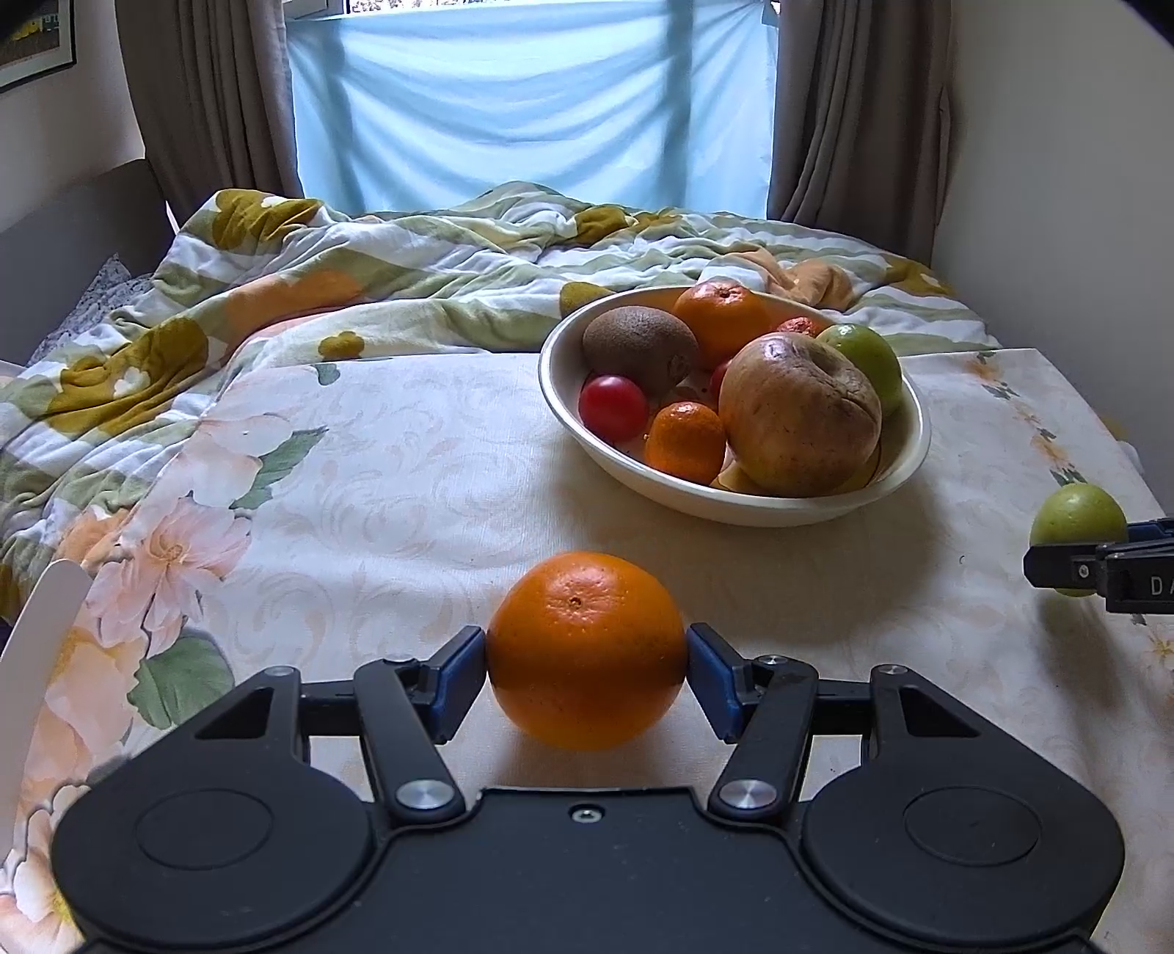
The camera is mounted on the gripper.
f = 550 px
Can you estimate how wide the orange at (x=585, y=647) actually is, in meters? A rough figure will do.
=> Around 0.05 m.
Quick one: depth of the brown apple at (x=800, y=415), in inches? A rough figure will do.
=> Around 7 in.
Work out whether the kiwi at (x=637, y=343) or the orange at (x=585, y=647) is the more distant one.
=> The kiwi.
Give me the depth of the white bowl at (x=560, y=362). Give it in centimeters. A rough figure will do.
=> Around 26 cm.
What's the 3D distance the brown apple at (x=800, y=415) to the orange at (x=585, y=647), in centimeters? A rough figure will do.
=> Around 12 cm.
